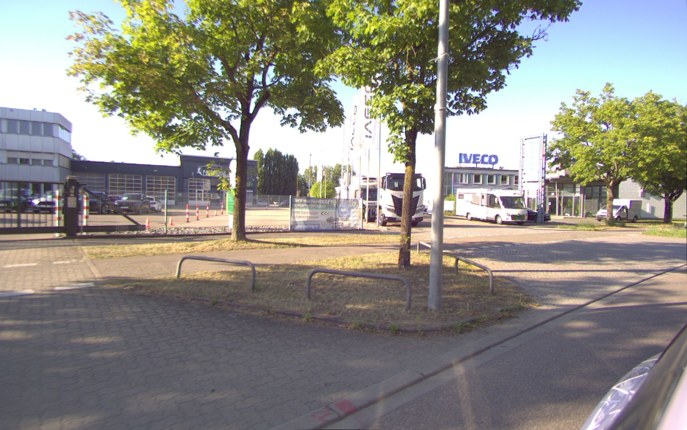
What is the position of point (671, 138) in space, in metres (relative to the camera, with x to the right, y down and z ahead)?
(22.65, -4.77, 24.18)

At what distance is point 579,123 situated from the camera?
2763cm

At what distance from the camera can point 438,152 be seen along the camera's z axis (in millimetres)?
4857

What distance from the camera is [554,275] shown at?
7945 mm

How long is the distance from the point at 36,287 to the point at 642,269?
1298cm

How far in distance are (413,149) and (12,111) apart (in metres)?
55.6

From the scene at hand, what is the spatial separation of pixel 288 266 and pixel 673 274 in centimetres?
929

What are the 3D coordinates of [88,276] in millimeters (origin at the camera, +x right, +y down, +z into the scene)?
(-4361, 1104, 6180)

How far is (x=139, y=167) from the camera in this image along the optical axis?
182ft

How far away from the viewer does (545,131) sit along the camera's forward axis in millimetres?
30227

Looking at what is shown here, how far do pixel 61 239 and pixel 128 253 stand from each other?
143 inches

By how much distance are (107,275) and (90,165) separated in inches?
2254

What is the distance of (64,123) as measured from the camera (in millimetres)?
47975

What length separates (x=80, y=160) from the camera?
52.2 m

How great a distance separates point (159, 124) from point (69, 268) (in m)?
4.63

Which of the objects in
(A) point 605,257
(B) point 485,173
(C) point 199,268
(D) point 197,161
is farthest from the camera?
(D) point 197,161

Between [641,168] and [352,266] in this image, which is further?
[641,168]

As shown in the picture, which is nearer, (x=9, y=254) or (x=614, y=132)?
(x=9, y=254)

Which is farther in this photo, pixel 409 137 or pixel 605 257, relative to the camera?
pixel 605 257

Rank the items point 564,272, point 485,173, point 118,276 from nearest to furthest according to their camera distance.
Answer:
point 118,276 → point 564,272 → point 485,173

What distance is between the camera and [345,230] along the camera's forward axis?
17.0 meters

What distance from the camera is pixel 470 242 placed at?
13532 mm

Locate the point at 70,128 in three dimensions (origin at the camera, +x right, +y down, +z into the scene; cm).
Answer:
(-3870, -1140, 5119)
